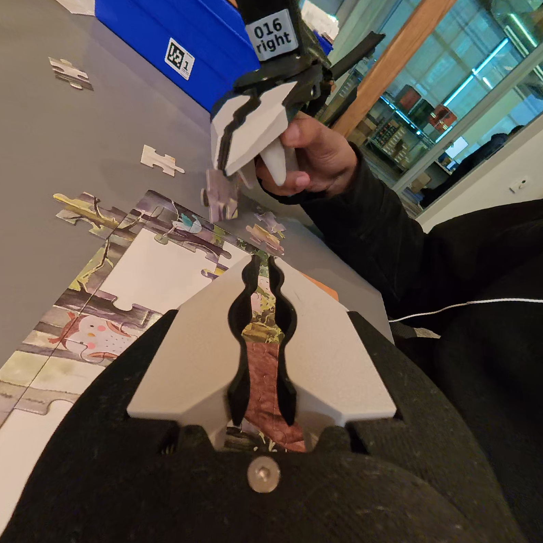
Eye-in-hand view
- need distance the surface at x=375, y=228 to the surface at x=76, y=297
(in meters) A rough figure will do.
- roughly 0.31m
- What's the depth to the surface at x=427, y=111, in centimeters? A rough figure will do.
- It's 500cm away.
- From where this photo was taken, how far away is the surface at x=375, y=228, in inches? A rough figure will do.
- Its depth is about 14in.
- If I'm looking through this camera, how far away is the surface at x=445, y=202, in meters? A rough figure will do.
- I'd say 2.82m.
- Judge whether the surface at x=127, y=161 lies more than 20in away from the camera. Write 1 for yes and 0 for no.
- 0
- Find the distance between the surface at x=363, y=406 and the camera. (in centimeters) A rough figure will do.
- It's 6cm away.
